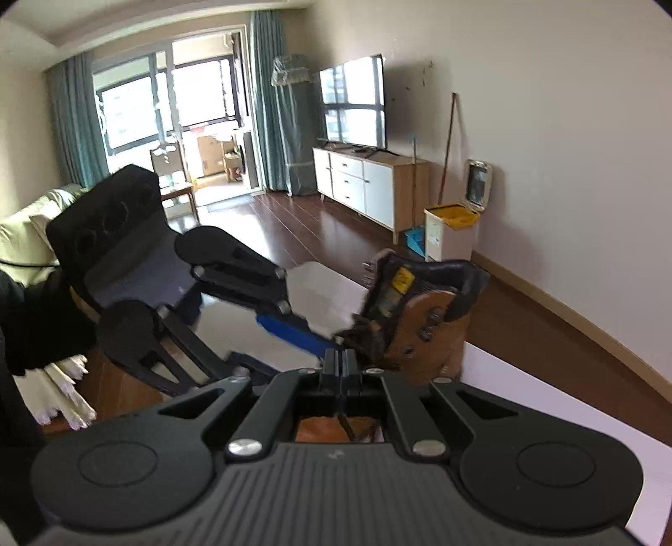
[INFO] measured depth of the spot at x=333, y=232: 2.48 m
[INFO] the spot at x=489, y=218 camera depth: 1.66 m
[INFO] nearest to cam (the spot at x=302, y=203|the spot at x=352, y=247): the spot at x=352, y=247
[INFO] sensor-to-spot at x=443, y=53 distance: 1.45 m
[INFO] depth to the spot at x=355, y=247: 2.24 m
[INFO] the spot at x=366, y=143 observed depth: 2.34 m
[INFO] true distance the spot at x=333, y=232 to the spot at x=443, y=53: 1.59 m
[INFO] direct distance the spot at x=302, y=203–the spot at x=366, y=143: 1.07 m
